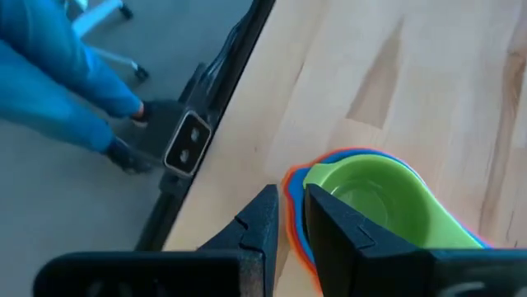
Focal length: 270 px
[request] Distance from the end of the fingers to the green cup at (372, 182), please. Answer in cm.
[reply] 8.2 centimeters
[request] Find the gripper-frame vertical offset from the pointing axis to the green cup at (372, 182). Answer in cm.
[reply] down by 2.4 centimeters
